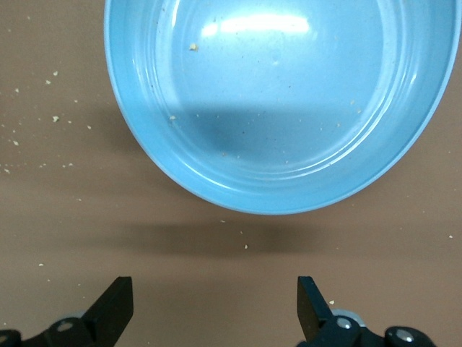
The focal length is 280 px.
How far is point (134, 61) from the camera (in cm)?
16.8
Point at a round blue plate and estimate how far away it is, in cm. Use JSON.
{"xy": [273, 106], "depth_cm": 18.8}
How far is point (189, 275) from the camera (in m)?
0.242
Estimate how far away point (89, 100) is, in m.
0.191
